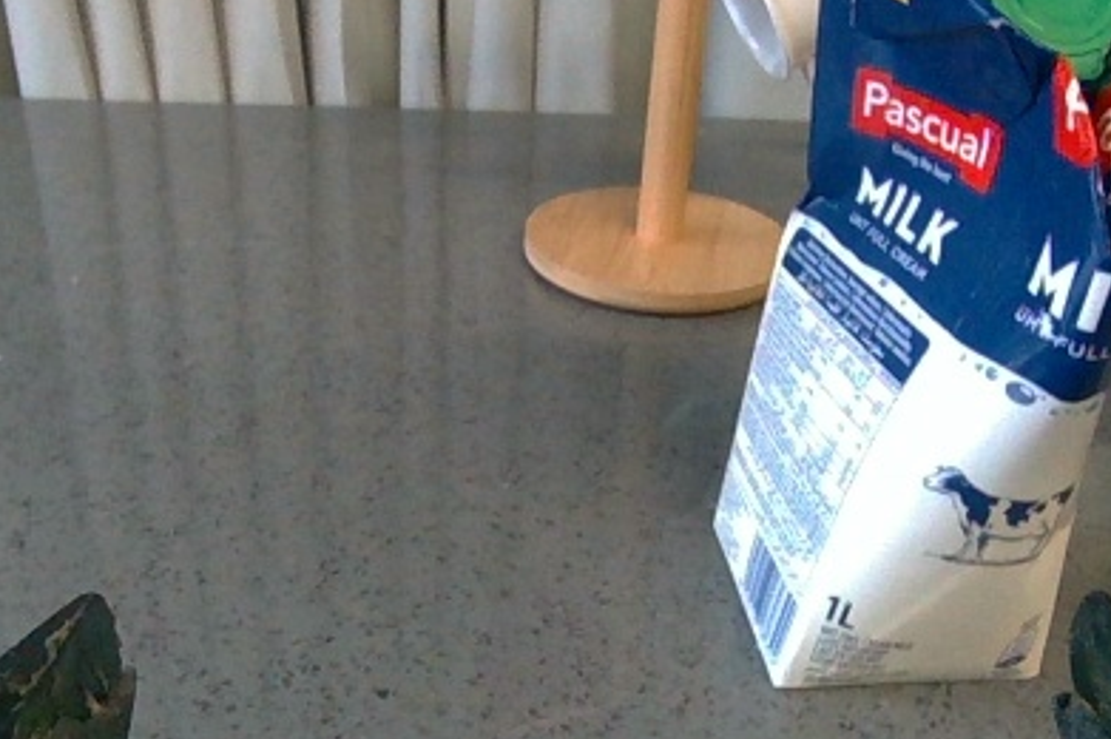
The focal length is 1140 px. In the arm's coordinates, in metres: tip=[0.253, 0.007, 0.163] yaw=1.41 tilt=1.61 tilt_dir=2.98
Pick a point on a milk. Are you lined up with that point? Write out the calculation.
Milk: pixel (944, 271)
Going straight down, the gripper lands: below the image
Offset right in the image ≈ 0.098 m
Offset up in the image ≈ 0.156 m
Image right, in the arm's axes = (cos(yaw), sin(yaw)) = (cos(1.41), sin(1.41)) = (0.160, 0.987)
Image up, in the arm's axes = (-sin(yaw), cos(yaw)) = (-0.987, 0.160)
Move = offset right × image right + offset up × image up = 0.098 × (0.160, 0.987) + 0.156 × (-0.987, 0.160) = (-0.138, 0.122) m
Target = tip + move = (0.253, 0.007) + (-0.138, 0.122) = (0.115, 0.129) m
Length of the move = √((-0.138)² + 0.122²) = 0.184 m
Lined up (within 0.02 m)? 0.184 ≥ 0.02, so no
